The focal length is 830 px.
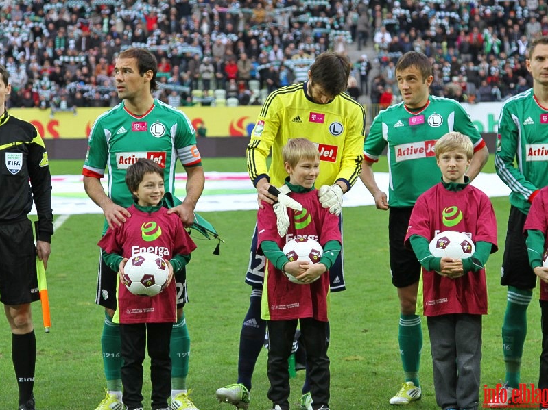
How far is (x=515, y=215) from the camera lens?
5862 millimetres

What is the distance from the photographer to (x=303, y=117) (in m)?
5.83

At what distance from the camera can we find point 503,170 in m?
5.89

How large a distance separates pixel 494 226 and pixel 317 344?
1340 mm

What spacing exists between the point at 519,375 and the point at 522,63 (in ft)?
99.7

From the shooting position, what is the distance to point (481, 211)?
17.3 feet

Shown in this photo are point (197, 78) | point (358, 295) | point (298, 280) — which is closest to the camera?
point (298, 280)

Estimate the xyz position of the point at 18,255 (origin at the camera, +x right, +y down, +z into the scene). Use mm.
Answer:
(-1684, 335, 5467)

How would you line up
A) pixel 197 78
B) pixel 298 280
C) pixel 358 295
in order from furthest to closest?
pixel 197 78 → pixel 358 295 → pixel 298 280

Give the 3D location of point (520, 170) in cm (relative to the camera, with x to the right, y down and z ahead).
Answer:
(175, -24, 592)

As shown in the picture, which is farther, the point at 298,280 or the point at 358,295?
the point at 358,295

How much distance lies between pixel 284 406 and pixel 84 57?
101 feet

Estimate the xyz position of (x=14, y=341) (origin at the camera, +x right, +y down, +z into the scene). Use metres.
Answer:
(-1.74, 0.92, 5.56)

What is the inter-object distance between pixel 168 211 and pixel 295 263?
0.94 m

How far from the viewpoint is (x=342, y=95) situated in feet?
19.4

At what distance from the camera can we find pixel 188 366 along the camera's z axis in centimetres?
674

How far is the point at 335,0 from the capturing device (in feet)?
126

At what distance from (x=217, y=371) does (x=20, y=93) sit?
25.9 metres

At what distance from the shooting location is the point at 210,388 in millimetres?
6247

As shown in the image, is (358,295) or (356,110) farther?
(358,295)

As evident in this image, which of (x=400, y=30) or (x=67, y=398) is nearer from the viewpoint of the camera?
(x=67, y=398)

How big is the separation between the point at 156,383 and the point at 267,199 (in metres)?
1.37

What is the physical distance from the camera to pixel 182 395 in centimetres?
574
